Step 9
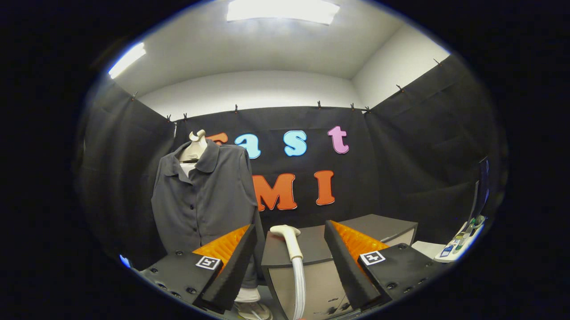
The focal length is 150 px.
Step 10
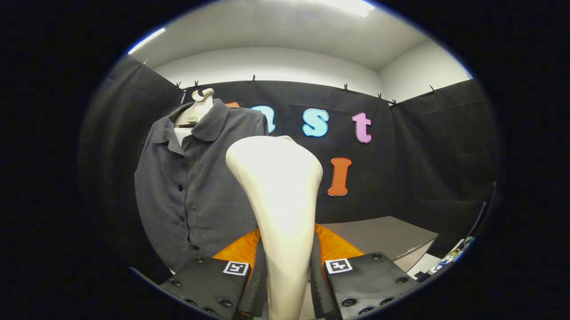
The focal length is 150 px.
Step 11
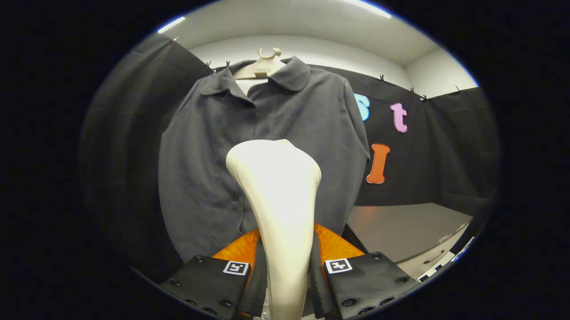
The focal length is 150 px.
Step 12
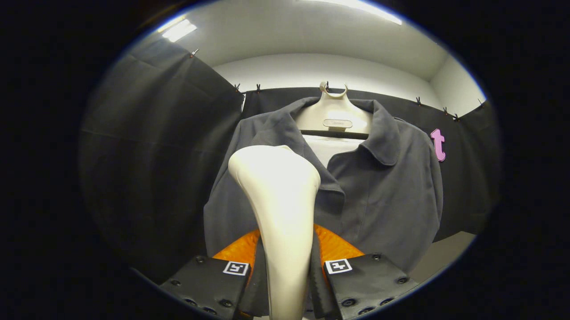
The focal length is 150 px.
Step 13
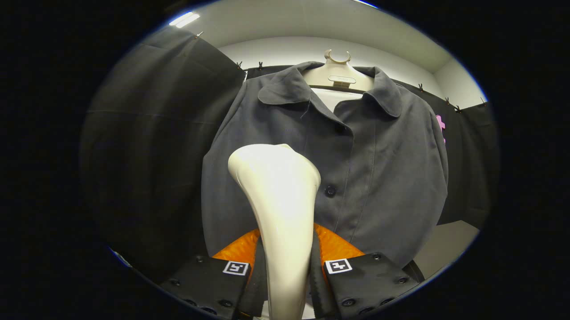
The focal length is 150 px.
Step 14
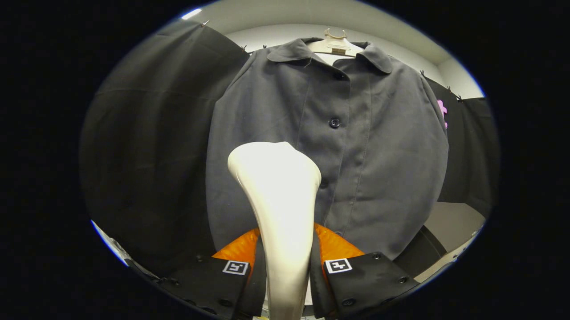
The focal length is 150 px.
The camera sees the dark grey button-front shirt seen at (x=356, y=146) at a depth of 19.3 cm.
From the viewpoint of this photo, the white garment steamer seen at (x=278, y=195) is 11.2 cm away.
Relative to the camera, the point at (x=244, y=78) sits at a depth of 21.9 cm.
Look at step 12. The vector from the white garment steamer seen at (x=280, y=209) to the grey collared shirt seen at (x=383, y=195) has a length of 15.8 cm.
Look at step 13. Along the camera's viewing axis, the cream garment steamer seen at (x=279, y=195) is 11.1 cm out.
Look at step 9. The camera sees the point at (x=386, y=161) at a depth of 114.8 cm.
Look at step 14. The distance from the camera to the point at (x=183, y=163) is 58.6 cm.
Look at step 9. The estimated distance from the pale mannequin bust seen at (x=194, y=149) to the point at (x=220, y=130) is 85.2 cm.
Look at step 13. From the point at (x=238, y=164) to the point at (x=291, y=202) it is 6.0 cm.
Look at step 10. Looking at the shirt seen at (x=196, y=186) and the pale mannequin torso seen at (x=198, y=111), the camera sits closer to the shirt.
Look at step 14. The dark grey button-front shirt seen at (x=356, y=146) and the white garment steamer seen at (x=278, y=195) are 14.5 cm apart.
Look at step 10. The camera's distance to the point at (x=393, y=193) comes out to 108.6 cm.
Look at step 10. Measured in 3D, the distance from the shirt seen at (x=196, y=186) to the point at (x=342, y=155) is 102.5 cm.
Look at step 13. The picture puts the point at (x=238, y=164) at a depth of 12.3 cm.
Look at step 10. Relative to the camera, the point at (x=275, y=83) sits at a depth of 109.7 cm.
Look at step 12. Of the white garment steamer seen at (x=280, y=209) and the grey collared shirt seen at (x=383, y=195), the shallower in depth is the white garment steamer.
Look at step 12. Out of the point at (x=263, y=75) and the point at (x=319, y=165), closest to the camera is the point at (x=319, y=165).
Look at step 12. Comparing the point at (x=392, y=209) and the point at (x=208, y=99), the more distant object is the point at (x=208, y=99).
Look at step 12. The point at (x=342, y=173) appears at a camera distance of 19.6 cm.
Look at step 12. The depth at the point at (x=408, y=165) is 17.7 cm.
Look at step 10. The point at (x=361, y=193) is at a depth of 108.5 cm.
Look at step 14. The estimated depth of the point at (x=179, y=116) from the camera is 50.0 cm.
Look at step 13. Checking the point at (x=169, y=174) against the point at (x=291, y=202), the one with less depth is the point at (x=291, y=202).
